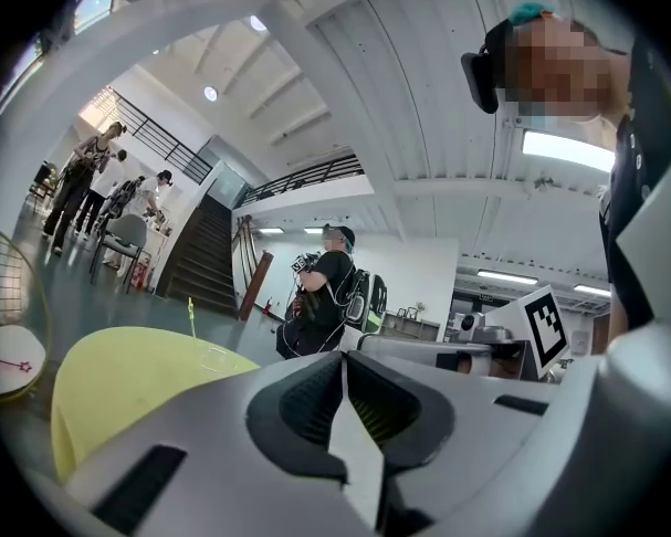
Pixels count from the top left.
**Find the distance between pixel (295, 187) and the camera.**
Around 13.0 ft

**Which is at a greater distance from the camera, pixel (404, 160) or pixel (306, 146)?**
Pixel (306, 146)

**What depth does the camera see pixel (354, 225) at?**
Around 11.1 ft

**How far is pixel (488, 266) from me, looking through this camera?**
Around 8.5 ft

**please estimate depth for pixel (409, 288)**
Around 8.2 ft

